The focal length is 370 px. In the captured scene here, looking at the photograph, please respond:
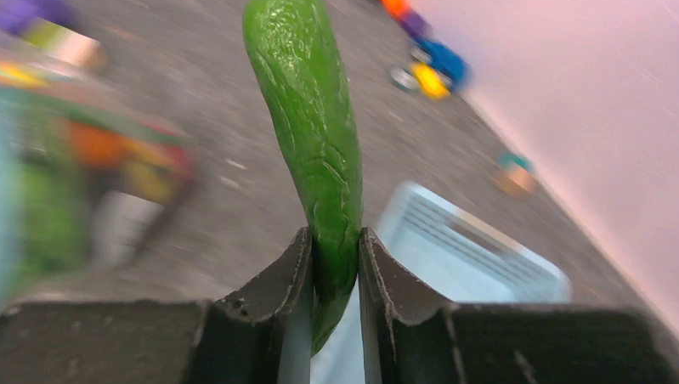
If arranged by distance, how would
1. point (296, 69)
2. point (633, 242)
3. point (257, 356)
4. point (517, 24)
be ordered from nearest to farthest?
point (257, 356) < point (296, 69) < point (517, 24) < point (633, 242)

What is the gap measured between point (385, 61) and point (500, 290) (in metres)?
0.362

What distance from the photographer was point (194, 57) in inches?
18.94

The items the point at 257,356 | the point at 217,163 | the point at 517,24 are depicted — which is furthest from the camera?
the point at 517,24

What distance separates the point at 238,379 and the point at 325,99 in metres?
0.085

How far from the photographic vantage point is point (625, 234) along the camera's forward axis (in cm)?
51.5

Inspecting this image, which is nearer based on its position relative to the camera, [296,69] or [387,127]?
[296,69]

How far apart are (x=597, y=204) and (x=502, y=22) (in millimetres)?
292

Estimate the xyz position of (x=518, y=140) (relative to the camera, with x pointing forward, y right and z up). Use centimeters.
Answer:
(56.3, 27.7, 7.9)

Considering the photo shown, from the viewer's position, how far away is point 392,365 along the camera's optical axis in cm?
5.8

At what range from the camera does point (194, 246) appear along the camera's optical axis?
0.399 m

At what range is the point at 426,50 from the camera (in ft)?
1.843

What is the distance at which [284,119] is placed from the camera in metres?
0.112

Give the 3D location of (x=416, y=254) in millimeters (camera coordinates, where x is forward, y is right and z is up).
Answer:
(453, 95, -77)

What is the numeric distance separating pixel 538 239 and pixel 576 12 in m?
0.289

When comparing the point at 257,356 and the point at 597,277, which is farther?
the point at 597,277

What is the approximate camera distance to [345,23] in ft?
1.856

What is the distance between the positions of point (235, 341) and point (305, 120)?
0.080m

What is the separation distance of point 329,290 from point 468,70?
0.538 metres

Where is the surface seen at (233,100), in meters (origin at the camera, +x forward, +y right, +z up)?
(0.472, -0.136, 0.117)

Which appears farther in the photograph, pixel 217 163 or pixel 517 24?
pixel 517 24

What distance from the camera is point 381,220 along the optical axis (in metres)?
0.463

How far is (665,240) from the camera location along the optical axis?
1.561ft
